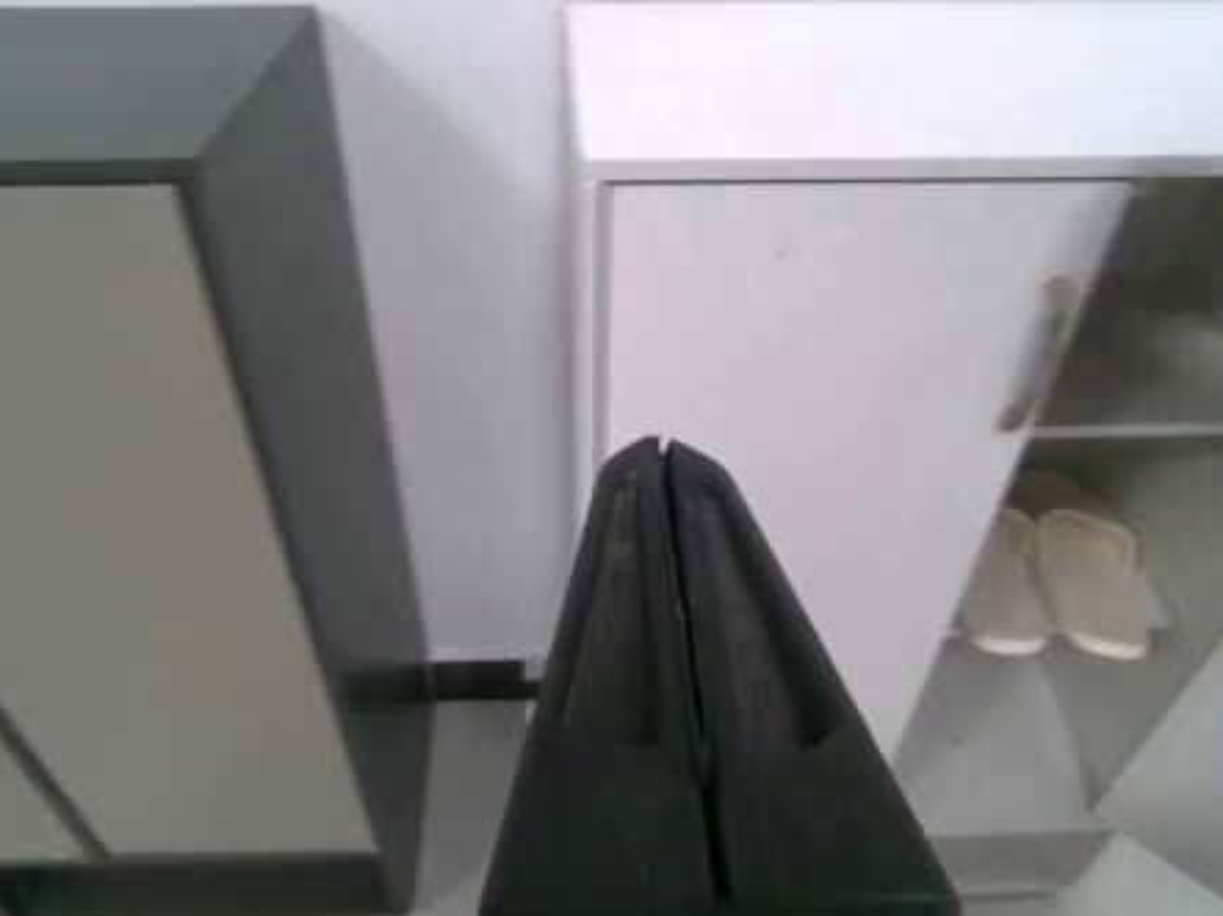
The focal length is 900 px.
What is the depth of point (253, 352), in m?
0.492
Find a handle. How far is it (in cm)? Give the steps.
Location: (1055, 294)
Opposite edges: (1016, 429), (1067, 280)
Span in the image = sqrt((1067 - 1016)^2 + (429 - 280)^2) = 157 px
Real span: about 8.8 cm
Depth = focal length * real span / span in the image = 900 * 8.8 / 157 = 50.4 cm
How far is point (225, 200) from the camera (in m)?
0.450
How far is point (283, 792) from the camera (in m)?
0.756
